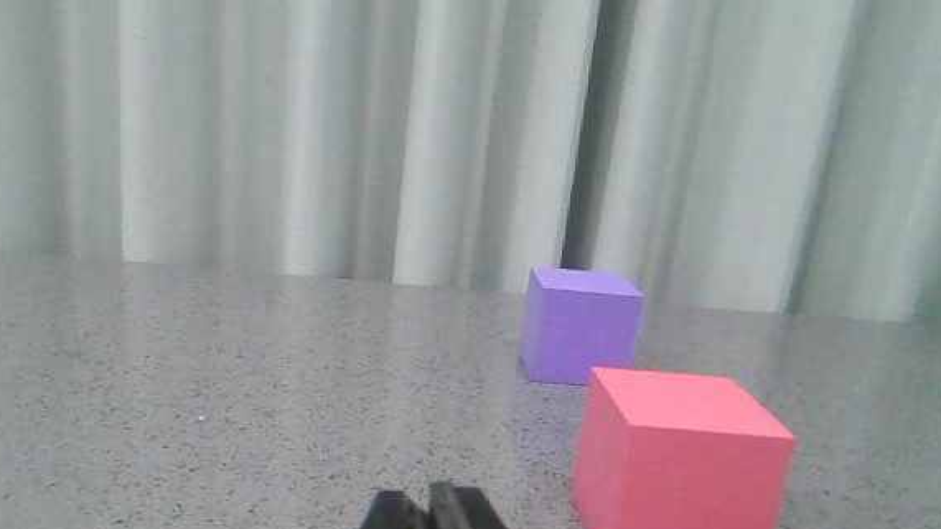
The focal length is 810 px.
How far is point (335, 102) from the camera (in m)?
0.676
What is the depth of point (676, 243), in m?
0.748
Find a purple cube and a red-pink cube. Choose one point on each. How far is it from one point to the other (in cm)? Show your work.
Purple cube: pixel (580, 323), depth ≈ 48.5 cm
Red-pink cube: pixel (683, 472), depth ≈ 29.1 cm
Difference across the image ≈ 6.2 cm
Depth difference = 48.5 - 29.1 = 19.4 cm
Straight-line distance = √(difference across the image² + depth difference²) = √(6.2² + 19.4²) = 20.4 cm
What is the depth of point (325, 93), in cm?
66.5
